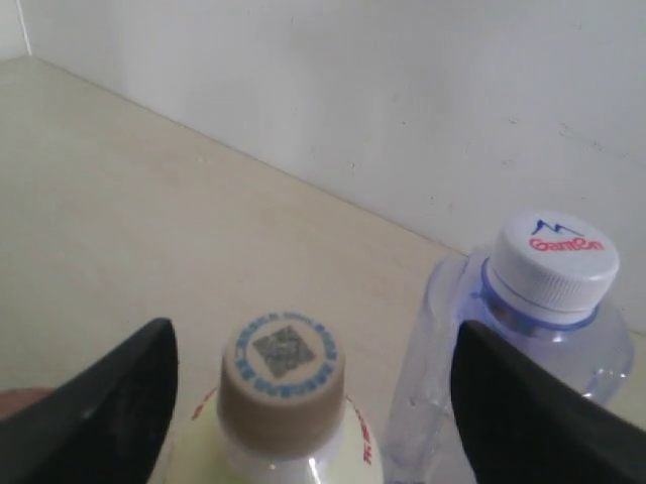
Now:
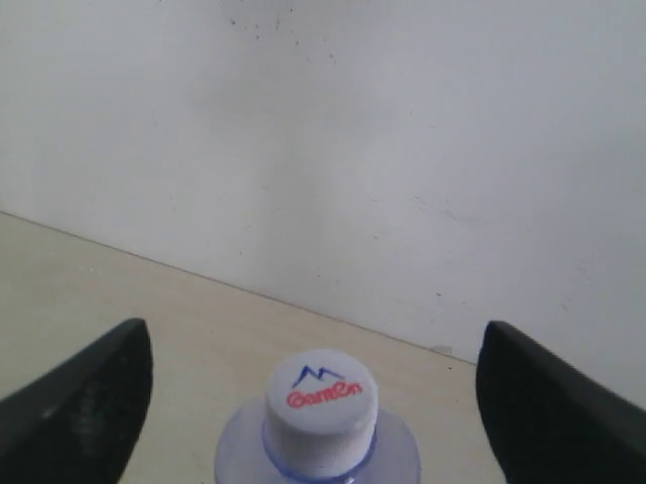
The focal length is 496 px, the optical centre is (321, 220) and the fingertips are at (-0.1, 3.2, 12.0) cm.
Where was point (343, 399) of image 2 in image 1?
[586, 252]
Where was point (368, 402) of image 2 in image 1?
[612, 262]
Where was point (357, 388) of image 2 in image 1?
[598, 245]
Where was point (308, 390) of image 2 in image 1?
[548, 239]
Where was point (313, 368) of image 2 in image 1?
[548, 223]
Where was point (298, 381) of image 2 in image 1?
[536, 230]
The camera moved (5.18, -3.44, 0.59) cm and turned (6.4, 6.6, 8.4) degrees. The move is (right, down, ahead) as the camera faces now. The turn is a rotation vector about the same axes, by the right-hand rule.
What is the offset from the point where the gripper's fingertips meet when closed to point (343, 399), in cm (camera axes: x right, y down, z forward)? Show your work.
Match in image 1: (586, 252)
Lens distortion: small
Without the rotation = (586, 252) rotated by (-6.4, -6.6, -8.4) degrees = (524, 271)
Disparity in x = 524 − 343 = 181 px
Pixels from centre = 524 − 321 = 203 px
Depth = (focal length × move right − pixels from centre × move ahead) / disparity = (496 × 5.18 − 203 × 0.59) / 181 = (2569.28 − 119.77) / 181 = 2449.51 / 181 = 13.5 cm
Right of the camera = (x − centre x) × depth / focal length = (343 − 321) × 13.5 / 496 = 0.6 cm
Down from the camera = (y − centre y) × depth / focal length = (399 − 220) × 13.5 / 496 = 4.9 cm
Offset = (right, down, depth) − fingertips = (0.6, 4.9, 13.5) − (-0.1, 3.2, 12.0) = (0.7, 1.7, 1.5) cm
Between the fingers? no
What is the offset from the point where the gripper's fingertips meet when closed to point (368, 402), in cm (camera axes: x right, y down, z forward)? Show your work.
Match in image 1: (612, 262)
Lens distortion: small
Without the rotation = (612, 262) rotated by (-6.4, -6.6, -8.4) degrees = (549, 277)
Disparity in x = 549 − 368 = 181 px
Pixels from centre = 549 − 321 = 228 px
Depth = (focal length × move right − pixels from centre × move ahead) / disparity = (496 × 5.18 − 228 × 0.59) / 181 = (2569.28 − 134.52) / 181 = 2434.76 / 181 = 13.5 cm
Right of the camera = (x − centre x) × depth / focal length = (368 − 321) × 13.5 / 496 = 1.3 cm
Down from the camera = (y − centre y) × depth / focal length = (402 − 220) × 13.5 / 496 = 5.0 cm
Offset = (right, down, depth) − fingertips = (1.3, 5.0, 13.5) − (-0.1, 3.2, 12.0) = (1.4, 1.8, 1.5) cm
Between the fingers? no
